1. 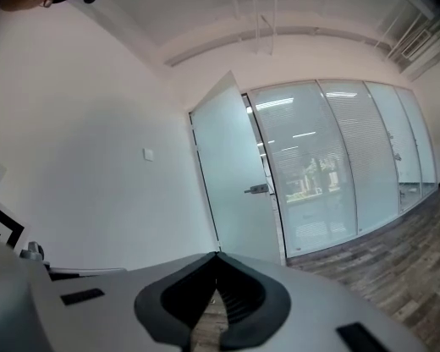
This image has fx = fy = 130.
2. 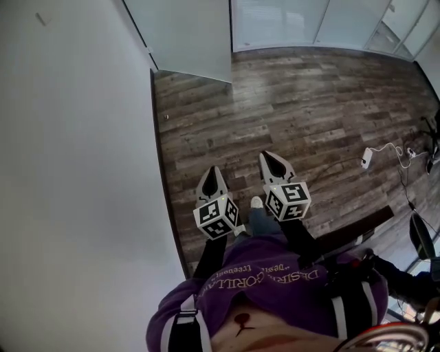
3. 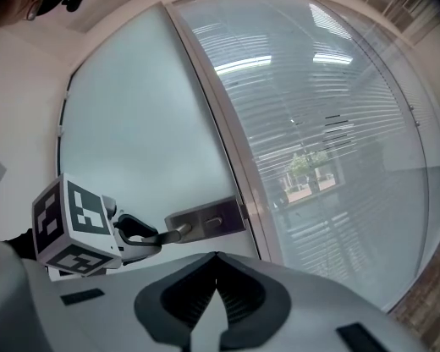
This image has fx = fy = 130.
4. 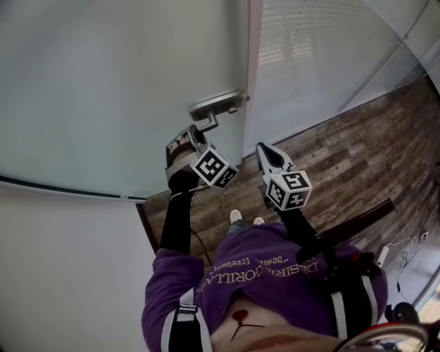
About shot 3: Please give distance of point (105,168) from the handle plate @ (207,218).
About 0.4 m.
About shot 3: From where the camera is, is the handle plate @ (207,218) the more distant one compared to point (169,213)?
No.
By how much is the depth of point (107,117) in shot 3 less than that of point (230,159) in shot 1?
1.0 m.
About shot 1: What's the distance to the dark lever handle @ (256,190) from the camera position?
About 1.2 m.
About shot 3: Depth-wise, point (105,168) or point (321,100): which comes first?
Point (321,100).
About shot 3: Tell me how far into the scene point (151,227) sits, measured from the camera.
About 0.2 m.
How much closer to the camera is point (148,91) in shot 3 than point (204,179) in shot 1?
1.4 m.
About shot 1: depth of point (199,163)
About 1.8 m.
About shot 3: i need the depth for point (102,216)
About 0.1 m.
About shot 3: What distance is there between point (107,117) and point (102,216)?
About 0.5 m.
